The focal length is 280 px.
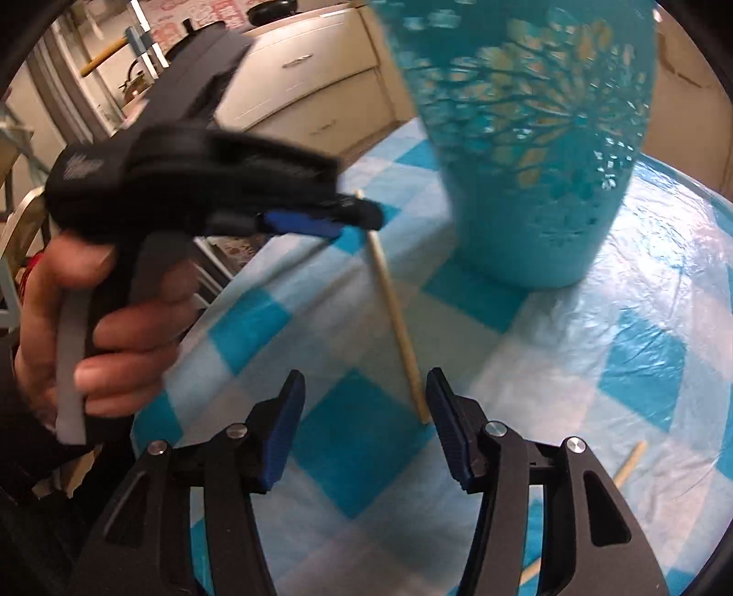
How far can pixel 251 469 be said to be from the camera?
0.063 m

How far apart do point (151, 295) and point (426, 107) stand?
5.27 inches

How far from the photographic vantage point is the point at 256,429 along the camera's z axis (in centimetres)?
7.8

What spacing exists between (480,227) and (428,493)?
0.121 meters

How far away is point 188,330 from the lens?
0.200 metres

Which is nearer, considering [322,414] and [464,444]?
[464,444]

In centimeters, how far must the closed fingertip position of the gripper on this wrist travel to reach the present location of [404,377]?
1.8

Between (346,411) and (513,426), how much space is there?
78 mm

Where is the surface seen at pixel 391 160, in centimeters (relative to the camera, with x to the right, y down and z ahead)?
(2.4, -14.4, 24.9)

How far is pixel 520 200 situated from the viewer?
0.091 metres

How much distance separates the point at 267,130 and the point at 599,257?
1.100 metres

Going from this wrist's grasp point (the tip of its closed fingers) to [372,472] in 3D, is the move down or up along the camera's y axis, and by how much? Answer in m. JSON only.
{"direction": "down", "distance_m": 0.036}

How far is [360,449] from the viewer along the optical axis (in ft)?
0.381

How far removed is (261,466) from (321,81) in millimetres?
1243

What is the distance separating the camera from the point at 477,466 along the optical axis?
0.065 m

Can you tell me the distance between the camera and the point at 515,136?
70mm

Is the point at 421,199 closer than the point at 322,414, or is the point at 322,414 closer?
the point at 322,414

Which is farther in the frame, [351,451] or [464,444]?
[351,451]

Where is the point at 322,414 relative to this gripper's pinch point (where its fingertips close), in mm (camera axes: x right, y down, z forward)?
(-23, 16, 3)

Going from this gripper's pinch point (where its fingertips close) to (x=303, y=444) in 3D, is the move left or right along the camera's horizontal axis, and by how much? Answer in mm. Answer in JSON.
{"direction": "left", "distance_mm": 32}

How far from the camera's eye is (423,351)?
0.445 ft

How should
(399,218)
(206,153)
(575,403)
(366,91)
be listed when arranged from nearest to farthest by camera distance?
(206,153), (575,403), (399,218), (366,91)

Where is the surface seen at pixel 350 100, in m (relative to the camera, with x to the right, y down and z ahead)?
(-0.069, -0.918, 1.004)

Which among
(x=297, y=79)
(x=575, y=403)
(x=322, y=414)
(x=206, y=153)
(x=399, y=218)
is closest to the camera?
(x=206, y=153)

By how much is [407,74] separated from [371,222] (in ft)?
0.296

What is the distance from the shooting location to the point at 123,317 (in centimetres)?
8.0

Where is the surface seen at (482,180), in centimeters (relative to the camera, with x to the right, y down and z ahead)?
(4.5, -5.0, 9.6)
